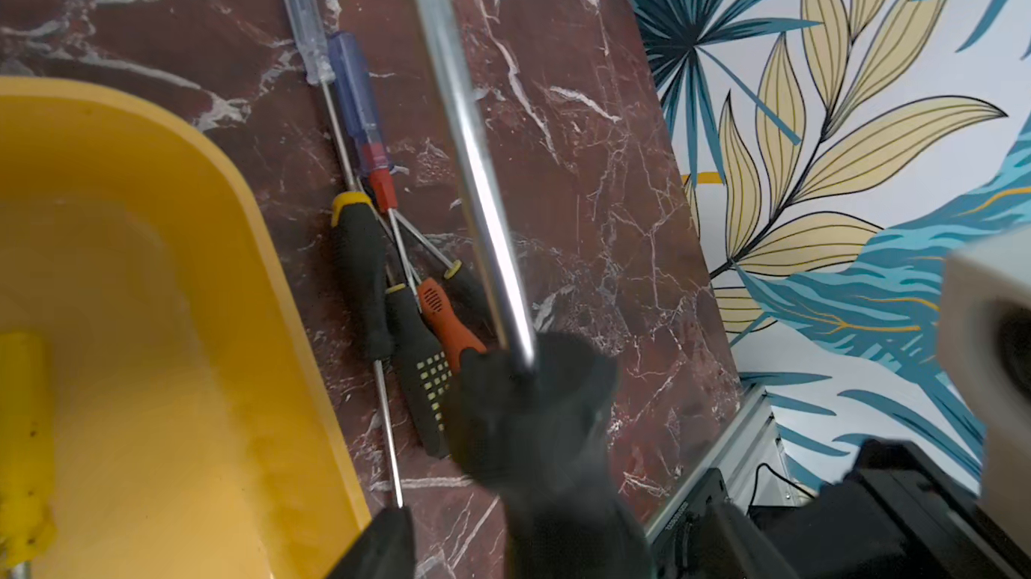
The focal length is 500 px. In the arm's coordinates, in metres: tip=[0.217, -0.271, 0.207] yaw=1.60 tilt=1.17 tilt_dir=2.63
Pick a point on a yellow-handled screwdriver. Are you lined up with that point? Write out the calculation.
Yellow-handled screwdriver: pixel (5, 364)
Going straight down, the gripper lands at: (197, 508)
Error right in the image: about -0.070 m
Error up in the image: about 0.041 m
Image right, in the arm's axes = (cos(yaw), sin(yaw)) = (cos(1.60), sin(1.60)) = (-0.029, 1.000)
Image up, in the arm's axes = (-sin(yaw), cos(yaw)) = (-1.000, -0.029)
Move = error right * image right + error up * image up = -0.070 * (-0.029, 1.000) + 0.041 * (-1.000, -0.029) = (-0.039, -0.071) m
Goal = tip + move = (0.217, -0.271) + (-0.039, -0.071) = (0.178, -0.342) m
Length of the move = sqrt((-0.039)^2 + (-0.071)^2) = 0.081 m
Lined up (within 0.02 m)? 0.081 >= 0.02, so no
